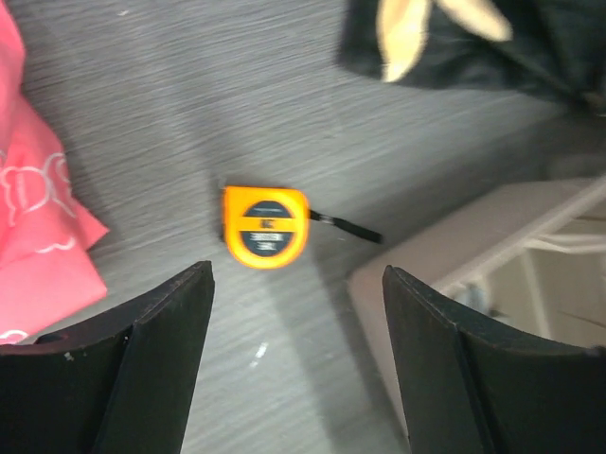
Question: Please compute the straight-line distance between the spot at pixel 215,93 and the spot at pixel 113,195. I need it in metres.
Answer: About 0.097 m.

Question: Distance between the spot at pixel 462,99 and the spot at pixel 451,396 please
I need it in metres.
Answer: About 0.300 m.

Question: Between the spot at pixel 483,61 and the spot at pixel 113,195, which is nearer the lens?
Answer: The spot at pixel 113,195.

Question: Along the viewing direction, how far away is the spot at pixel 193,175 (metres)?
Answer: About 0.258 m.

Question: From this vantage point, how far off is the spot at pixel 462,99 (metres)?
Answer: About 0.321 m.

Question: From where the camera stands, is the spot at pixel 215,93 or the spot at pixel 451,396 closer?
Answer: The spot at pixel 451,396.

